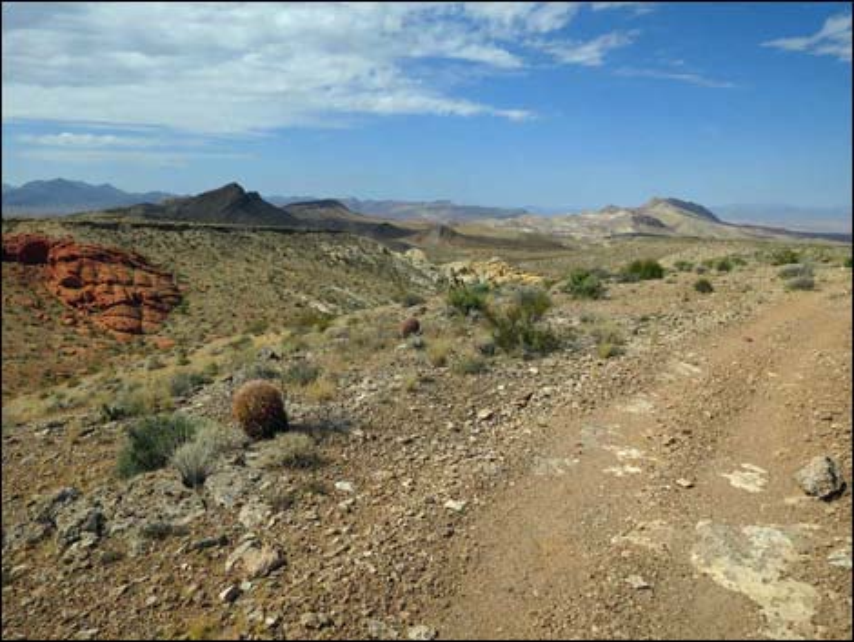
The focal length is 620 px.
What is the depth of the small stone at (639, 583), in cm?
594.5
